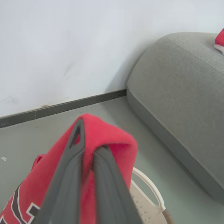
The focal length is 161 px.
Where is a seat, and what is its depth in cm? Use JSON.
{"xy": [207, 102], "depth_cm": 40.3}
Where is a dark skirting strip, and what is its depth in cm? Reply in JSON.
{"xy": [44, 112], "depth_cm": 54.7}
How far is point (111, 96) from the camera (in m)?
0.694
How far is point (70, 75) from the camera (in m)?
0.504
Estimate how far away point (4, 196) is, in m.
0.361
